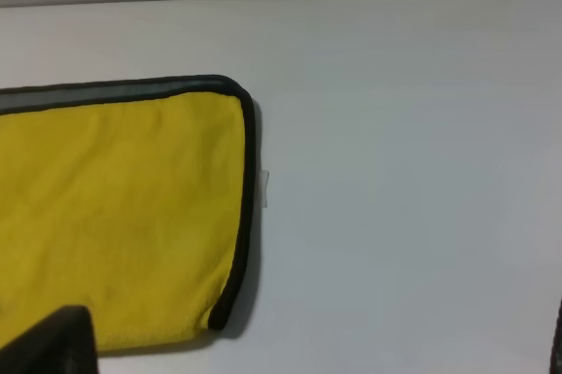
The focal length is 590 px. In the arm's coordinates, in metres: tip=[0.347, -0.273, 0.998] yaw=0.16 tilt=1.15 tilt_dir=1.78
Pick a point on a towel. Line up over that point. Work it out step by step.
Towel: at (120, 209)
Going straight down, the gripper lands: below the image
Gap right in the image ≈ -0.163 m
Gap up in the image ≈ 0.250 m
Image right, in the arm's axes = (cos(yaw), sin(yaw)) = (cos(0.16), sin(0.16)) = (0.987, 0.159)
Image up, in the arm's axes = (-sin(yaw), cos(yaw)) = (-0.159, 0.987)
Move = gap right × image right + gap up × image up = -0.163 × (0.987, 0.159) + 0.250 × (-0.159, 0.987) = (-0.201, 0.221) m
Target = tip + move = (0.347, -0.273) + (-0.201, 0.221) = (0.146, -0.052) m
Distance to move = √((-0.201)² + 0.221²) = 0.299 m
Already lined up (within 0.02 m)? 0.299 ≥ 0.02, so no
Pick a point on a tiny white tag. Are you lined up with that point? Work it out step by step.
Tiny white tag: at (264, 186)
Going straight down, the gripper lands: below the image
Gap right in the image ≈ -0.052 m
Gap up in the image ≈ 0.276 m
Image right, in the arm's axes = (cos(yaw), sin(yaw)) = (cos(0.16), sin(0.16)) = (0.987, 0.159)
Image up, in the arm's axes = (-sin(yaw), cos(yaw)) = (-0.159, 0.987)
Move = gap right × image right + gap up × image up = -0.052 × (0.987, 0.159) + 0.276 × (-0.159, 0.987) = (-0.095, 0.264) m
Target = tip + move = (0.347, -0.273) + (-0.095, 0.264) = (0.252, -0.009) m
Distance to move = √((-0.095)² + 0.264²) = 0.281 m
Lined up (within 0.02 m)? 0.281 ≥ 0.02, so no
